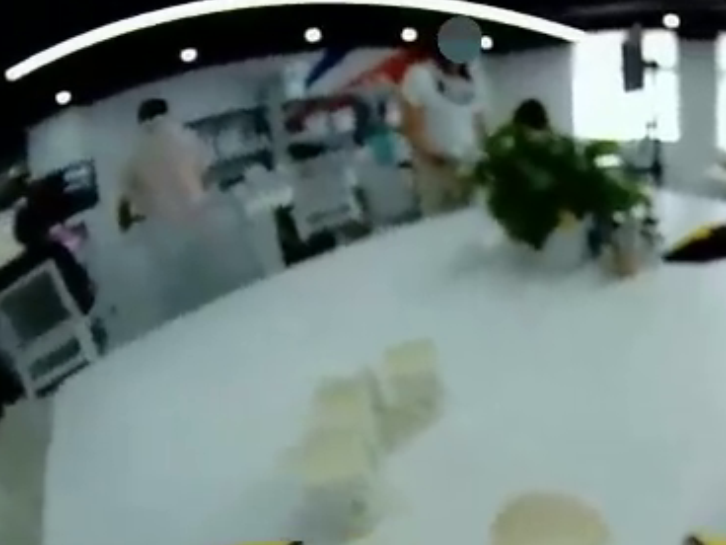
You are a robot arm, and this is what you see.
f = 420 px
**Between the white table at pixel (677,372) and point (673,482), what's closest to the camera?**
point (673,482)

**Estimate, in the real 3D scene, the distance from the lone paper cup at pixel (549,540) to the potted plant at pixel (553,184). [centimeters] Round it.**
67

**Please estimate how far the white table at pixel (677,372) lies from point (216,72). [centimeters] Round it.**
545

